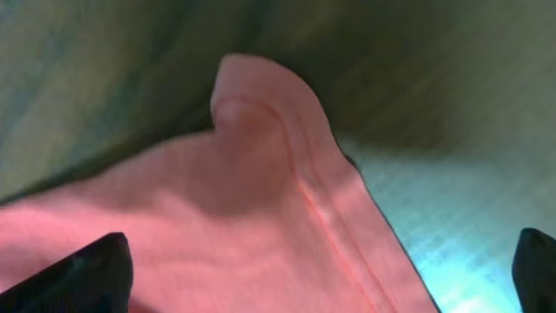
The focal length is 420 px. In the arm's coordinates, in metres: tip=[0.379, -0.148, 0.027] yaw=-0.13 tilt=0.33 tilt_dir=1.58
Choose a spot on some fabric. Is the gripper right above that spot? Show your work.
Fabric: pixel (273, 267)
Where the gripper would land: (325, 212)
Offset right in the picture ≈ -0.018 m
Offset up in the picture ≈ -0.019 m
Picture right, in the arm's axes = (cos(yaw), sin(yaw)) = (cos(-0.13), sin(-0.13)) = (0.992, -0.130)
Picture up, in the arm's axes = (-sin(yaw), cos(yaw)) = (0.130, 0.992)
Move = offset right × picture right + offset up × picture up = -0.018 × (0.992, -0.130) + (-0.019) × (0.130, 0.992) = (-0.020, -0.017) m
Target = tip + move = (0.379, -0.148) + (-0.020, -0.017) = (0.359, -0.165) m
Distance to move = √((-0.020)² + (-0.017)²) = 0.026 m
Lined up (within 0.02 m)? 0.026 ≥ 0.02, so no
